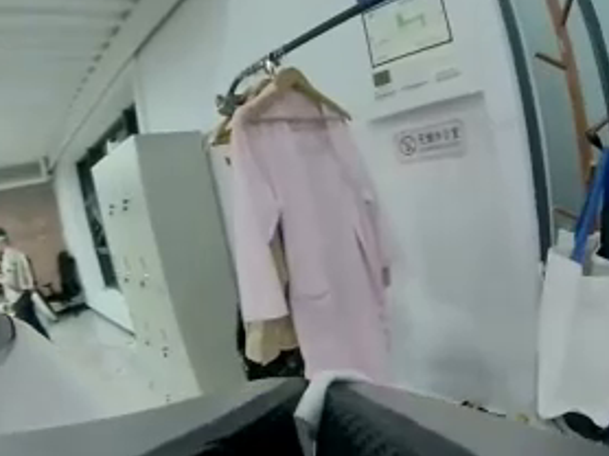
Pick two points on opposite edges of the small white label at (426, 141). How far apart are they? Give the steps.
Actual span ~ 25.2 cm
Edge pixels: (394, 146), (466, 136)
Span in pixels = sqrt((466 - 394)**2 + (146 - 136)**2) = 73 px
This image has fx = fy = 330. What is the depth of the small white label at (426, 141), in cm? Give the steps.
Depth = focal length * actual span / span in pixels = 330 * 25.2 / 73 = 113.9 cm
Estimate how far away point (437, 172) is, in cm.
110.3
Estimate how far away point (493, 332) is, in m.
1.086
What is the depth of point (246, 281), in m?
0.750
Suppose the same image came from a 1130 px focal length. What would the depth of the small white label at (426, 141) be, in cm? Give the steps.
Depth = focal length * actual span / span in pixels = 1130 * 25.2 / 73 = 390.1 cm
